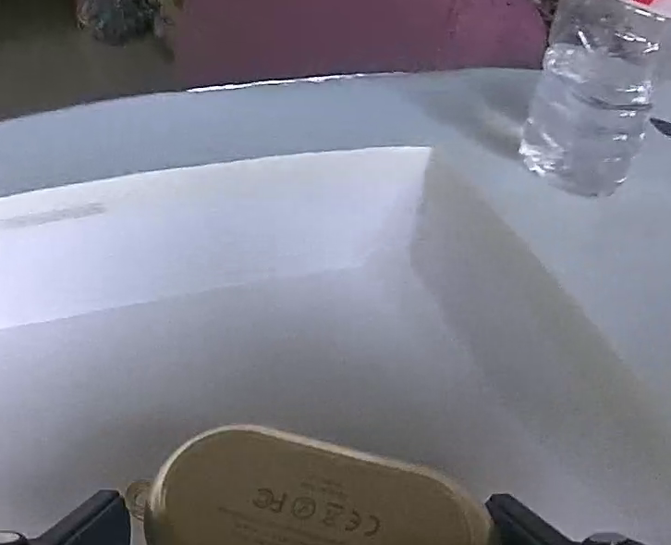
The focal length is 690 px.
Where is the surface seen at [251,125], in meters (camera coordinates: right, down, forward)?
(-0.042, -0.074, 0.342)

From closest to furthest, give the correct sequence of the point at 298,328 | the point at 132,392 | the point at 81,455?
the point at 81,455, the point at 132,392, the point at 298,328

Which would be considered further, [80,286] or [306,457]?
[80,286]

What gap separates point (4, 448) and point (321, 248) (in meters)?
0.128

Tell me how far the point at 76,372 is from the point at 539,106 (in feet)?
0.792

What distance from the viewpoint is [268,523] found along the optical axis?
4.80 inches

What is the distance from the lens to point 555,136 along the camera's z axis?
1.042ft

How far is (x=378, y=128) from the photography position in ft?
1.168

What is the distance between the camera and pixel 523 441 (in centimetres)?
20.2

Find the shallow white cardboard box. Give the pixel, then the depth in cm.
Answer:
(85, 249), 21.1 cm

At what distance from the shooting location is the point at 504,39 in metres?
0.577

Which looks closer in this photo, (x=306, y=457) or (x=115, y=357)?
(x=306, y=457)

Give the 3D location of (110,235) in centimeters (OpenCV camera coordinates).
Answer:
(-7.1, -1.3, 21.2)

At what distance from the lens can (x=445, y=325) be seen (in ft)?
0.783

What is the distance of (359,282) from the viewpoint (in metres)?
0.252

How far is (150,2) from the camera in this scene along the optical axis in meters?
2.299

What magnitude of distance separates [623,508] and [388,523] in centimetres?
8.4

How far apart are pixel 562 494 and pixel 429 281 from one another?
94 millimetres
